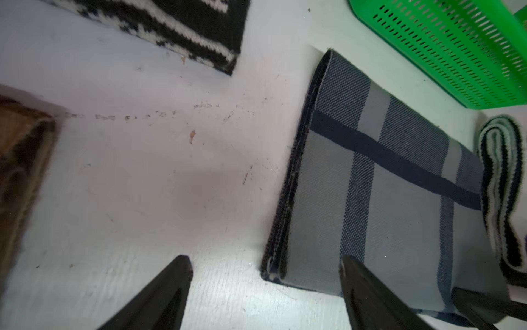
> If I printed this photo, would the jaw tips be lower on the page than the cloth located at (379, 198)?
Yep.
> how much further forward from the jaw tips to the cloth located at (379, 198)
9.4 cm.
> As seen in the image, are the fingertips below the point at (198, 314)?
Nope.
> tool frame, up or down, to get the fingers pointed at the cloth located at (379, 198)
Down.
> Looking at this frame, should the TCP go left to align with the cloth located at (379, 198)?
Nope.
